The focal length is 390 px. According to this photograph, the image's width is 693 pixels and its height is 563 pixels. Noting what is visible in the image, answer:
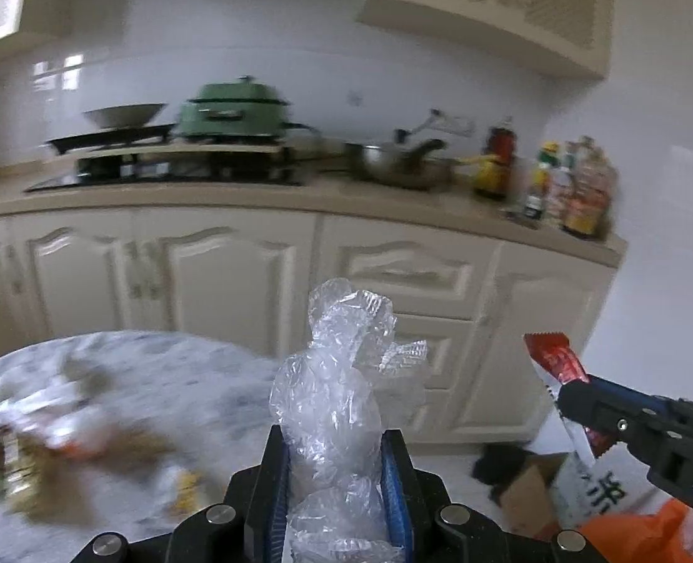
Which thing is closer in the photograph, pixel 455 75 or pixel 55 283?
pixel 55 283

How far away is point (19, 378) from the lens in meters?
0.291

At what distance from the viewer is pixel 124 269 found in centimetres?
79.0

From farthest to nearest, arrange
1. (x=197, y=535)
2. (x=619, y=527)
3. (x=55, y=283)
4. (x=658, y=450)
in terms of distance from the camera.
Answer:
(x=55, y=283)
(x=619, y=527)
(x=658, y=450)
(x=197, y=535)

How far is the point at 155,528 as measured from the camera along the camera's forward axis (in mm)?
197

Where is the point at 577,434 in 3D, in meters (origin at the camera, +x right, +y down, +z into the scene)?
(0.101, 0.062, 0.138)

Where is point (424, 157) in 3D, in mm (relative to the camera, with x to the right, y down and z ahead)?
(177, -286, 854)

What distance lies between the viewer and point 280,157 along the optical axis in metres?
1.023

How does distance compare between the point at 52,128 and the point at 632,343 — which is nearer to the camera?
the point at 632,343

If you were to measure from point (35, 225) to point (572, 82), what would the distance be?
5.317 feet

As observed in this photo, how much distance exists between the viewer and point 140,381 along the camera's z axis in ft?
1.073

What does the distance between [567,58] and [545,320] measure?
76.5cm

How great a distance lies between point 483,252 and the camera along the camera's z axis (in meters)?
0.845

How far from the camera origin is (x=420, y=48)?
3.665 feet

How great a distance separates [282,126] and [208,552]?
2.988 feet

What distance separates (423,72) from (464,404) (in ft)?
3.453

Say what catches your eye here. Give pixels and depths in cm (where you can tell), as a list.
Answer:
- crumpled clear plastic wrapper (333, 399)
- red snack wrapper (555, 362): 16.2 cm

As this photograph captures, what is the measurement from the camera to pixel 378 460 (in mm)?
110
